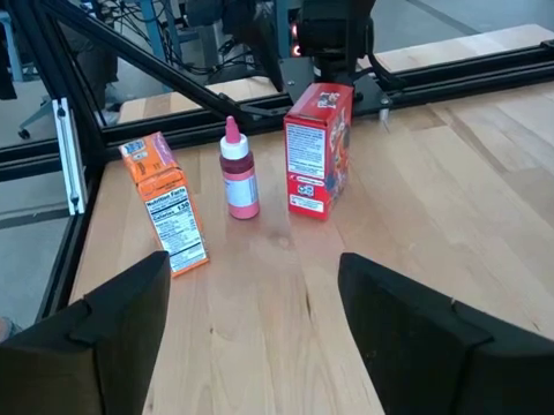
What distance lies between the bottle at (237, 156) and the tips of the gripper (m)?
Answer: approximately 0.268 meters
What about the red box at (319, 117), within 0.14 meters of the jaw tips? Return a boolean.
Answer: false
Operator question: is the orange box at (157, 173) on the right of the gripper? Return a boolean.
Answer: false
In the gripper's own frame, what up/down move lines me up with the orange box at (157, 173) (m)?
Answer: down: 0.027 meters
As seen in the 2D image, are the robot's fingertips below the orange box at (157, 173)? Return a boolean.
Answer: true
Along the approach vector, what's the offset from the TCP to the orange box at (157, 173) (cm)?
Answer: approximately 19.7 centimeters
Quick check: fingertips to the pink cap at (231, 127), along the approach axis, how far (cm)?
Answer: approximately 26.6 centimeters
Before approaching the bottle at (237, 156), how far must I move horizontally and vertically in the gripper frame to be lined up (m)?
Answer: right: 0.003 meters; down: 0.029 meters
